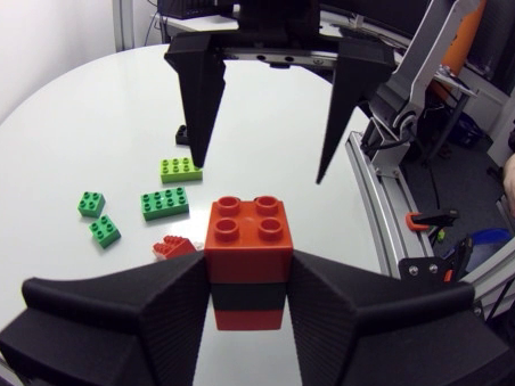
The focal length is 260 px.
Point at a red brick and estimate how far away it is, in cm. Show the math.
Pixel: (250, 232)
Edges: (206, 239), (291, 239)
Apparent span = 291 - 206 = 85 px
True span ≈ 3.1 cm
Distance = focal length × true span / apparent span = 260 × 3.1 / 85 = 9.5 cm
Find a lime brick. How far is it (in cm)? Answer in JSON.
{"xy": [180, 169], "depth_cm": 37.8}
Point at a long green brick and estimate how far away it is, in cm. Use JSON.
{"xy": [165, 204], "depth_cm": 33.3}
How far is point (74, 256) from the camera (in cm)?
27.9
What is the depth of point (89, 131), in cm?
44.7
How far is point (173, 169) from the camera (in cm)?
37.5
